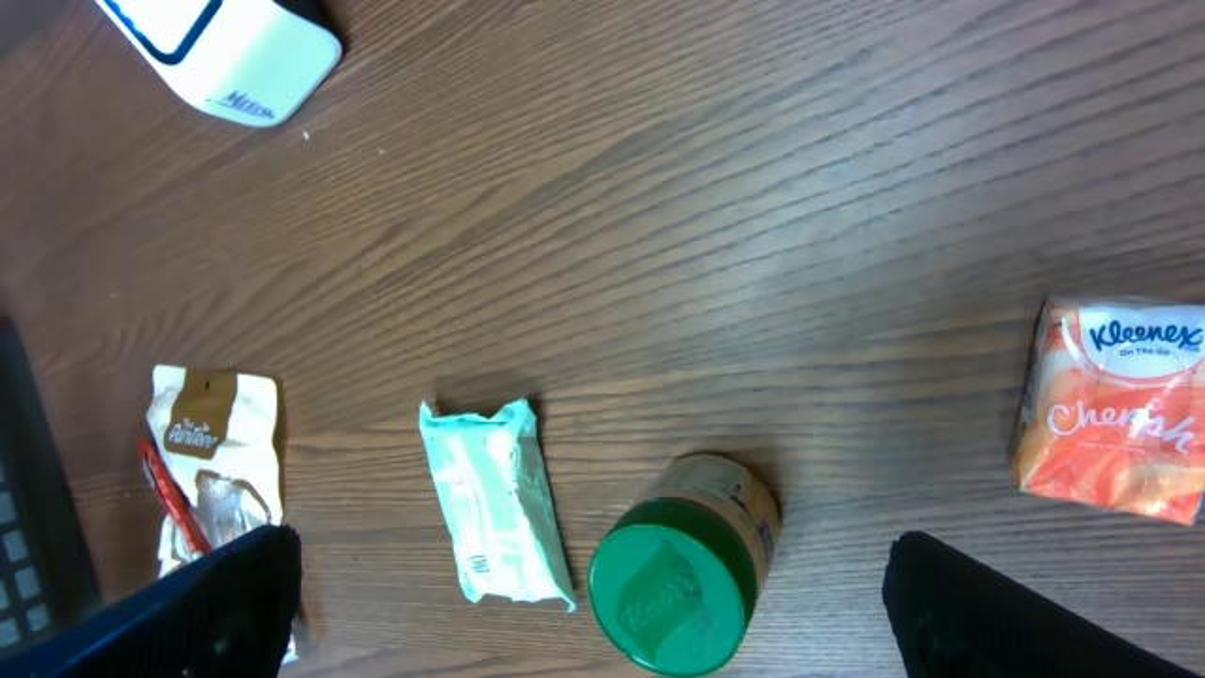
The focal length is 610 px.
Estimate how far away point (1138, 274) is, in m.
0.225
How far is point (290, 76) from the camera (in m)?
0.358
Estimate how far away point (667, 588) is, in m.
0.236
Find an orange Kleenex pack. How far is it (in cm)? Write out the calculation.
Pixel: (1111, 441)
Edge pixels: (1105, 508), (1132, 299)
Size in pixels = √((1132 - 1105)² + (508 - 299)²) = 211 px
Real size ≈ 7.6 cm
Distance from the camera = focal length · real size / size in pixels = 610 · 7.6 / 211 = 22.0 cm
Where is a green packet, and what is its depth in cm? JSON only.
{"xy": [482, 451], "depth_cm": 33.3}
